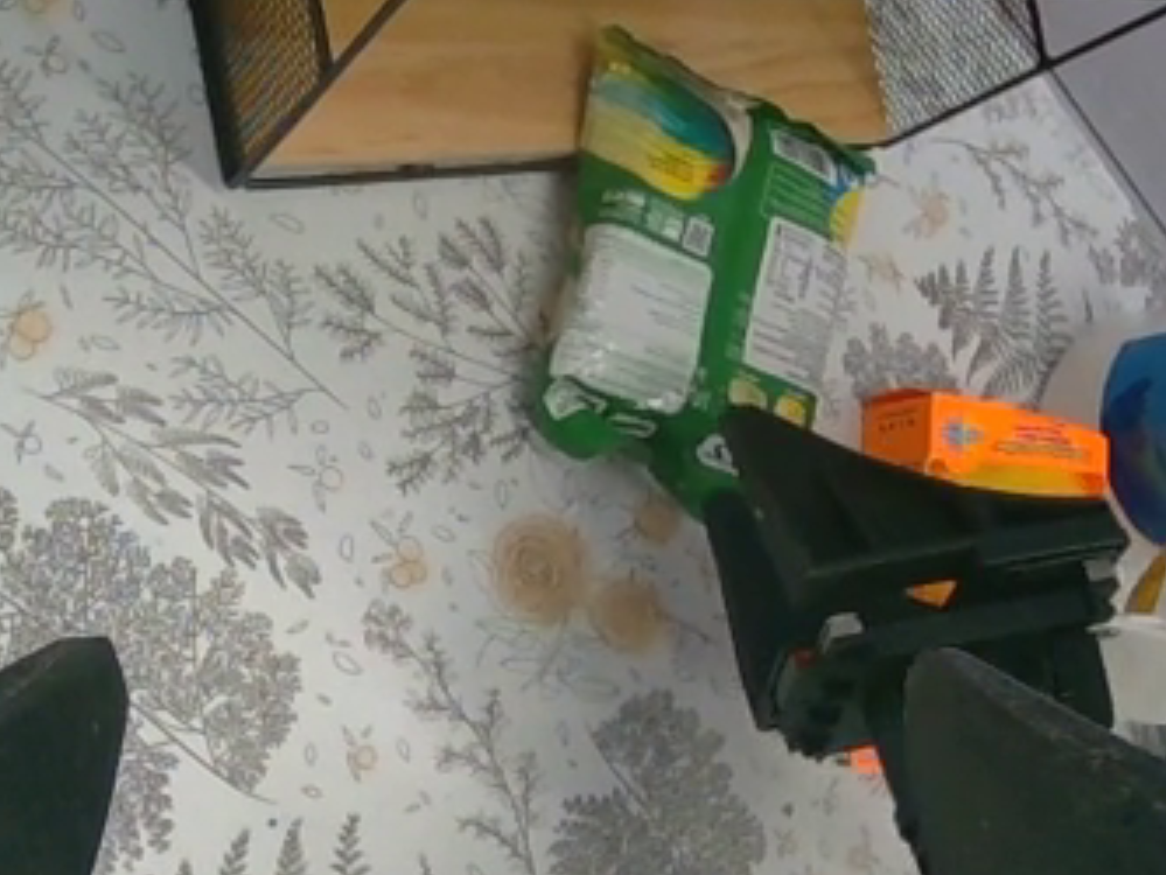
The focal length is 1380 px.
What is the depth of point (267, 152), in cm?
43.0
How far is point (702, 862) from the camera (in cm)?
52.3
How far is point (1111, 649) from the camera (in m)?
0.420
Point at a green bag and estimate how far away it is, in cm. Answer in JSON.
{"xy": [716, 201], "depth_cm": 51.0}
